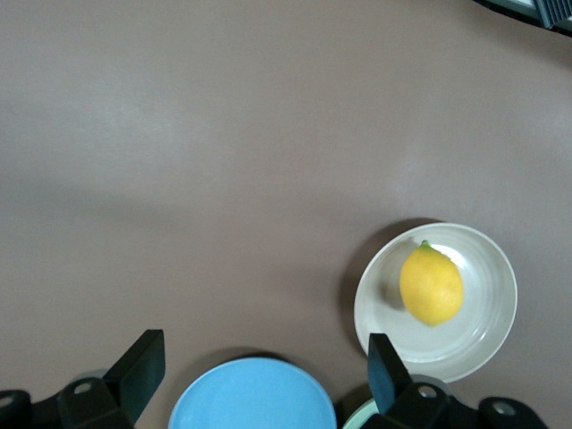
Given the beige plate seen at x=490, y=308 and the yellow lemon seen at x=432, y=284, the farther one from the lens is the beige plate.
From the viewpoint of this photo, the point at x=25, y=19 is 35.4 cm away.
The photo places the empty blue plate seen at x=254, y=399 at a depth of 42.3 cm.
